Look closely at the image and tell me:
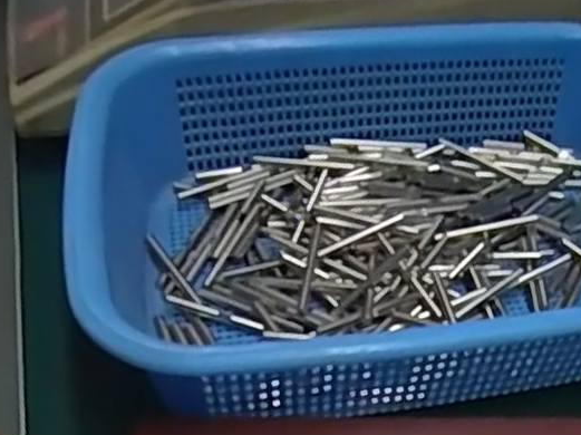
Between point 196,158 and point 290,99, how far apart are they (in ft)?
0.190

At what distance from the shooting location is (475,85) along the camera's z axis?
0.428 m

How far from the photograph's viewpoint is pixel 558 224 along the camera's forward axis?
39.5 centimetres

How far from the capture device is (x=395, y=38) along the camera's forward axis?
1.339ft

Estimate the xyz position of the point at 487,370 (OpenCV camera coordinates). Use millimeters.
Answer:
(78, 61, 301)

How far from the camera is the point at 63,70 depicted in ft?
1.380

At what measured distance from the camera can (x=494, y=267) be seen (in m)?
0.375

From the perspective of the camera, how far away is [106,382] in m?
0.588

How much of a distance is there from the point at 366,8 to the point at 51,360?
1.082 ft

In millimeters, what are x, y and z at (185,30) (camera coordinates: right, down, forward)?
(-48, -88, 406)

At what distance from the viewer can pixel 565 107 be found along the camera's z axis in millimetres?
437

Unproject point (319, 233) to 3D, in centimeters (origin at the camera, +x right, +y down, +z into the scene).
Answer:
(1.5, 0.8, 38.5)

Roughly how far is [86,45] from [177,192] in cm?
8.2

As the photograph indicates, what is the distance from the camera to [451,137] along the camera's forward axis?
1.467 feet

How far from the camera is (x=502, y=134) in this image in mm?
447

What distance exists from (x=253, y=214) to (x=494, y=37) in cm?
15.6

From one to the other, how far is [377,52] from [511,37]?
0.237 ft

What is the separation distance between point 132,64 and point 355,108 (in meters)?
0.113
